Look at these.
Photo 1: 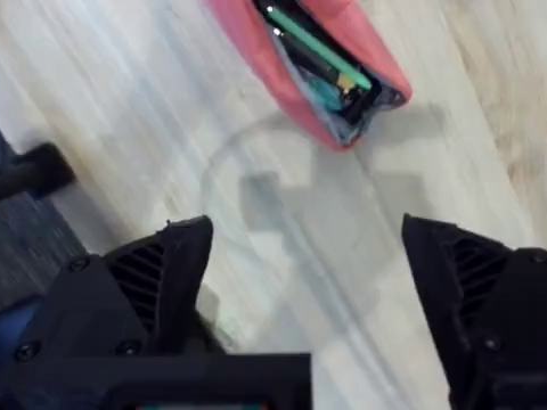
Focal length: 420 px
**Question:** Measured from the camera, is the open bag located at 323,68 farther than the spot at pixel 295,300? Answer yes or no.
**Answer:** no

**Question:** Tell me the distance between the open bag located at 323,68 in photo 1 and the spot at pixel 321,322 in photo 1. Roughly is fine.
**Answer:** approximately 29cm

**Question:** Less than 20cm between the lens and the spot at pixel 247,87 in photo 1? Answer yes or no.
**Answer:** no

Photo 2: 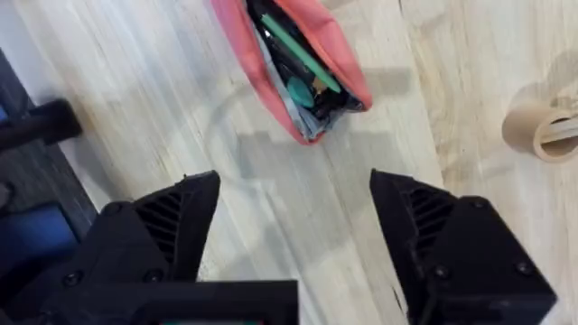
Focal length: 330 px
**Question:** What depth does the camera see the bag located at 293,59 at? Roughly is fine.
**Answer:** approximately 36cm

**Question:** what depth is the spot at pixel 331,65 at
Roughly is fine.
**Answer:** approximately 31cm

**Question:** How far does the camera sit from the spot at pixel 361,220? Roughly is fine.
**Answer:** approximately 45cm

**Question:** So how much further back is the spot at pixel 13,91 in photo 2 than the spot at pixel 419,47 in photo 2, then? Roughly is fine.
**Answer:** approximately 90cm

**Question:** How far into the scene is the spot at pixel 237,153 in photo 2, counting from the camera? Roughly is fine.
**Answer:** approximately 42cm

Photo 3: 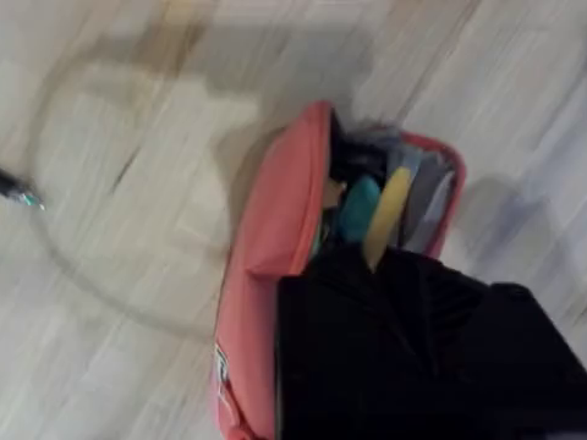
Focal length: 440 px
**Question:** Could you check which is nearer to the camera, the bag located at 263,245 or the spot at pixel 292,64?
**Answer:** the bag located at 263,245

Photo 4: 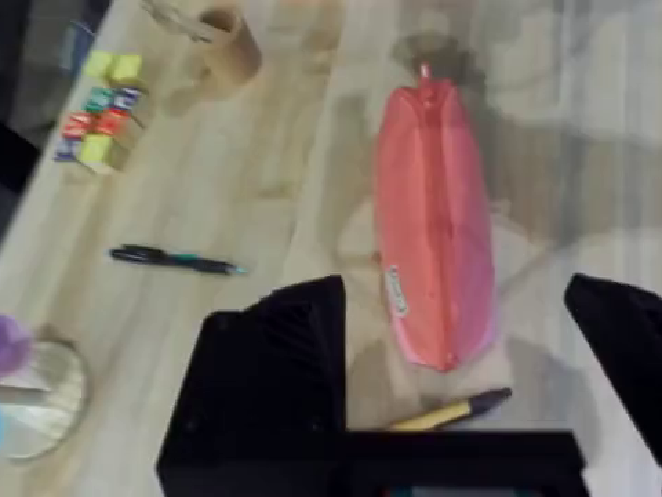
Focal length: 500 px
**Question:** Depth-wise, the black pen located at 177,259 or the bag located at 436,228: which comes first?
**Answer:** the bag

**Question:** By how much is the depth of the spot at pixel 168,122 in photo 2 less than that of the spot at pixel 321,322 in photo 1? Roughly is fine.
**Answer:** 8cm

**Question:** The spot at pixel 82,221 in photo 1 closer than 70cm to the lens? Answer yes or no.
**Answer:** yes

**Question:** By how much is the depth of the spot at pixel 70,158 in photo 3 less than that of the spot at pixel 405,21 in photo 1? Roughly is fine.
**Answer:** 12cm

